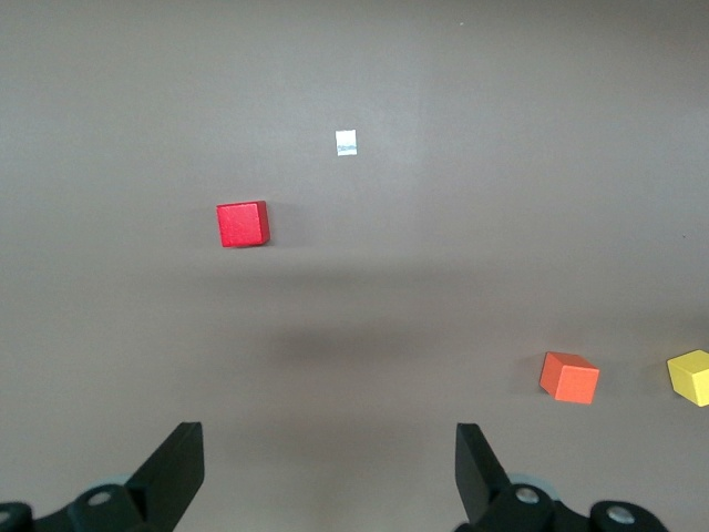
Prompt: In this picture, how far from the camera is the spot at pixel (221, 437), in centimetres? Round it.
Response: 59 centimetres

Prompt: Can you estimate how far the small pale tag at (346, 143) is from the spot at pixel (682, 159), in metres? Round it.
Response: 0.44 metres

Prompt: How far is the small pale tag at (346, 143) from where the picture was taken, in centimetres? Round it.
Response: 53 centimetres

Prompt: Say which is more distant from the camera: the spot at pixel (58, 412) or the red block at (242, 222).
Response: The spot at pixel (58, 412)

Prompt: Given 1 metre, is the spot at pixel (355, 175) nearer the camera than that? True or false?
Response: True

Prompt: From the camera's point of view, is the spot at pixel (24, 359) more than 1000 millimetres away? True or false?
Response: False

